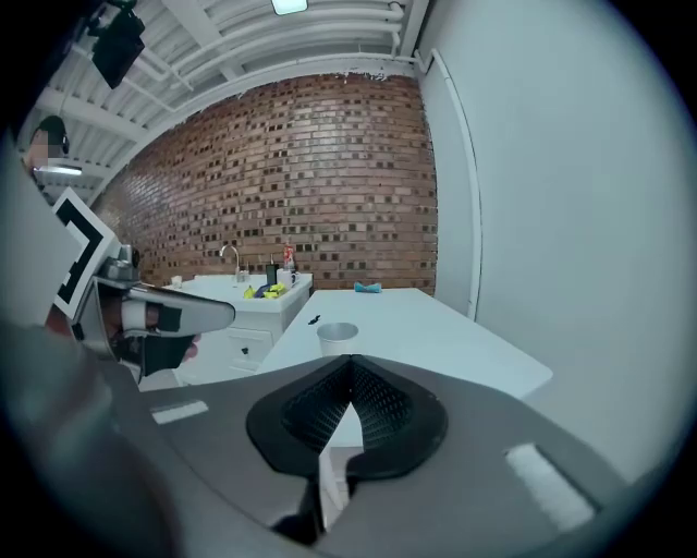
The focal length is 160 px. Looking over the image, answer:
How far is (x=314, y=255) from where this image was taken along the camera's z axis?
1031 millimetres

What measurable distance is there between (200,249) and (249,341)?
978 millimetres

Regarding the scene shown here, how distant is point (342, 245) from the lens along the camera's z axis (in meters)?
1.019

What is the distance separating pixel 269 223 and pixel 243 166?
509mm

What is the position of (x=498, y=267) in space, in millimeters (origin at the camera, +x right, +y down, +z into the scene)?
(586, -24, 519)

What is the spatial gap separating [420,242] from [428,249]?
6.9cm

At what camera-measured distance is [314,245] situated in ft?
3.351

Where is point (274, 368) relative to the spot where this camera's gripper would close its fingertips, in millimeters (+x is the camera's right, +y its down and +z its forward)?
(-141, 135, 175)

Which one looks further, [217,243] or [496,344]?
[217,243]

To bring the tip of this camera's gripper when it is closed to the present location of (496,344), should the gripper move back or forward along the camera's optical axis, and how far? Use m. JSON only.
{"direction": "forward", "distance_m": 0.212}

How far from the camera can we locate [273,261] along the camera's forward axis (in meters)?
1.037

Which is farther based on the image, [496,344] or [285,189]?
[285,189]

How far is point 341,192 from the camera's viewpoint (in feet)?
3.181

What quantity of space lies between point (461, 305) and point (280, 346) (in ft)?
2.804

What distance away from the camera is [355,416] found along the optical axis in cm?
19.4

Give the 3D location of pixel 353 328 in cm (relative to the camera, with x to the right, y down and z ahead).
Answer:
(0.6, 10.2, 29.5)

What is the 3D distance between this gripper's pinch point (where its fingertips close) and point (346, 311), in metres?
0.507

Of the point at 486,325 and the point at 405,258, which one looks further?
the point at 405,258

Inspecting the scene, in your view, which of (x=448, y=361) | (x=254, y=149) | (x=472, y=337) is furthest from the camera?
(x=254, y=149)

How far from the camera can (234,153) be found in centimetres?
91.7

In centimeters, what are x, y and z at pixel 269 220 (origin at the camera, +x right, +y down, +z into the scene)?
(-53.4, -35.1, 99.7)

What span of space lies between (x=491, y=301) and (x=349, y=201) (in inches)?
36.47

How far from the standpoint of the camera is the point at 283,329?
0.620 meters

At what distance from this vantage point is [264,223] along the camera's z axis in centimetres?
100.0

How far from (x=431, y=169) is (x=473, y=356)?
1.131 metres

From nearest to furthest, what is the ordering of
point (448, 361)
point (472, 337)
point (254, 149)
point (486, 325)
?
point (448, 361), point (472, 337), point (486, 325), point (254, 149)

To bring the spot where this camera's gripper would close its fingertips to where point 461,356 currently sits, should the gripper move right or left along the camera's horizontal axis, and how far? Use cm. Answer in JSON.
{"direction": "right", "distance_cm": 25.5}
